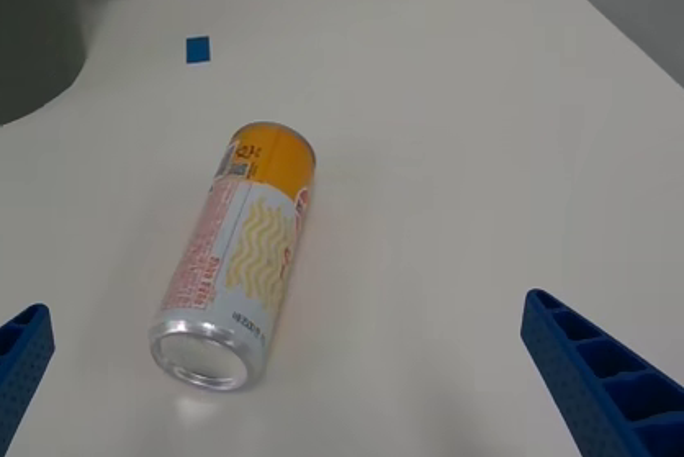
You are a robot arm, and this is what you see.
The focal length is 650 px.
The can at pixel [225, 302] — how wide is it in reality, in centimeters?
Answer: About 4.9 cm
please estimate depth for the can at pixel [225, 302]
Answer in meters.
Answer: About 0.273 m
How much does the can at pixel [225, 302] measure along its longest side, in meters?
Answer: About 0.140 m
